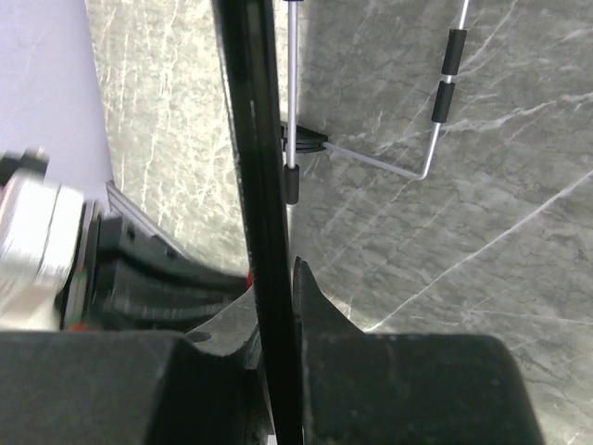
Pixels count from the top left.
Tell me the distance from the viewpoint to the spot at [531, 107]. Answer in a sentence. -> Along the camera's viewing axis, the spot at [531, 107] is 22.1 centimetres out.
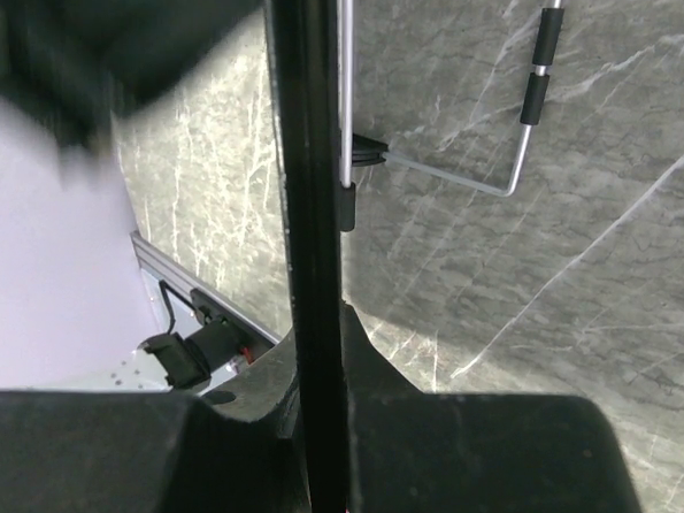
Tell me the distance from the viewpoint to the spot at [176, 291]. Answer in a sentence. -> Along the camera's viewing axis, the spot at [176, 291] is 76.7 centimetres out.
